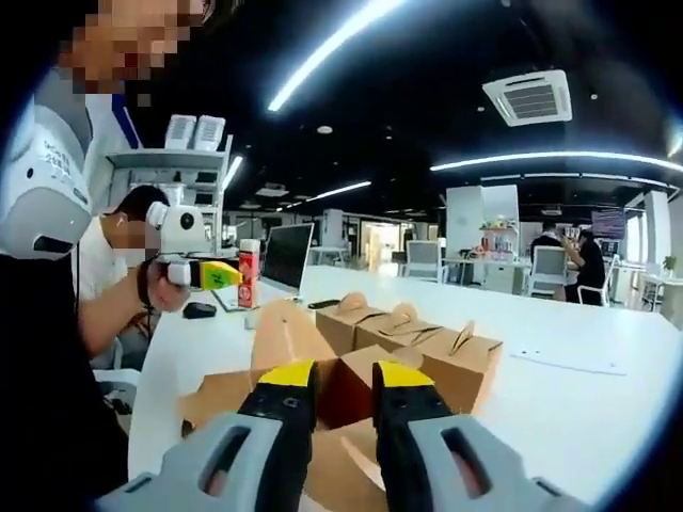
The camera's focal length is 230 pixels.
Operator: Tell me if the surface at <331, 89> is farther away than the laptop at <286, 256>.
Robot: Yep
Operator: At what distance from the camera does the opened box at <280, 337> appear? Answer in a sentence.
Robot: The distance from the camera to the opened box at <280, 337> comes out to 228 mm.
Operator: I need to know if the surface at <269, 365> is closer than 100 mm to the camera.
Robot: Nope
